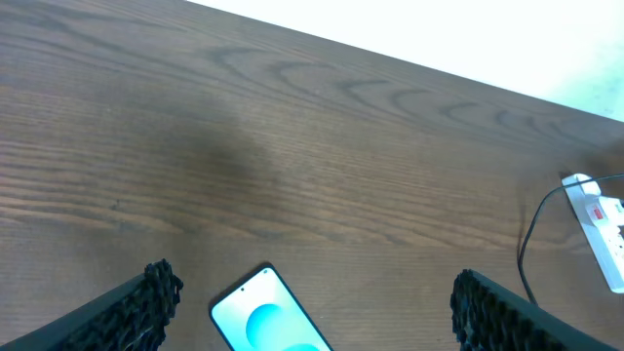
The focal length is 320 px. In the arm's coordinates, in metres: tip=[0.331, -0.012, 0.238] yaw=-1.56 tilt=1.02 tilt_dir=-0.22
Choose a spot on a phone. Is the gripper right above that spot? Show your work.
Phone: at (263, 322)
Going straight down, the gripper lands at: (222, 332)
Gap right in the picture ≈ 0.037 m
Gap up in the picture ≈ 0.011 m
Picture right, in the arm's axes = (cos(yaw), sin(yaw)) = (cos(-1.56), sin(-1.56)) = (0.011, -1.000)
Picture up, in the arm's axes = (-sin(yaw), cos(yaw)) = (1.000, 0.011)
Move = gap right × picture right + gap up × picture up = 0.037 × (0.011, -1.000) + 0.011 × (1.000, 0.011) = (0.011, -0.037) m
Goal = tip + move = (0.331, -0.012) + (0.011, -0.037) = (0.342, -0.049) m
Length of the move = √(0.011² + (-0.037)²) = 0.039 m
Lined up (within 0.02 m)? 0.039 ≥ 0.02, so no
